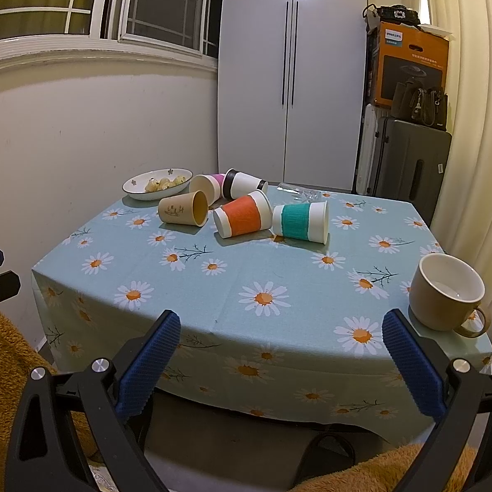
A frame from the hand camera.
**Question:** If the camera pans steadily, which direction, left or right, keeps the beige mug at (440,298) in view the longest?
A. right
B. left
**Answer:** A.

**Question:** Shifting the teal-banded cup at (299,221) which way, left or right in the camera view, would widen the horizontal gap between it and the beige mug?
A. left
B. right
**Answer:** A.

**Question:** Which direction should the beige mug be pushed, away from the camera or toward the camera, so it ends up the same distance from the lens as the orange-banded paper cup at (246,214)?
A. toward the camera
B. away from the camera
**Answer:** B.

